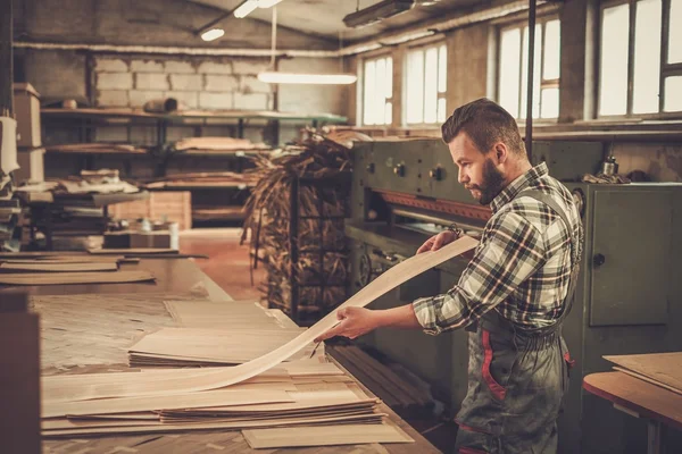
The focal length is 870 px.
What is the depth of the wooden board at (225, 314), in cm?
291.0
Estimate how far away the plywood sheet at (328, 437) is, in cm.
178.7
